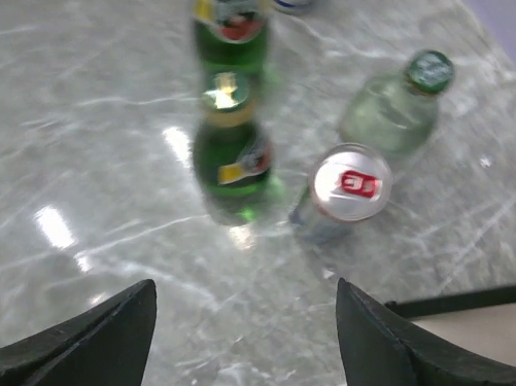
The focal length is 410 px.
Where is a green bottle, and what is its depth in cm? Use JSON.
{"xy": [390, 117], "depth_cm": 26.9}
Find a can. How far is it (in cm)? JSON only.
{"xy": [349, 184], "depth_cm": 26.0}
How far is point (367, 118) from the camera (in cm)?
28.5
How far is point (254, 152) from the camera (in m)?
0.27
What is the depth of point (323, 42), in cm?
41.4
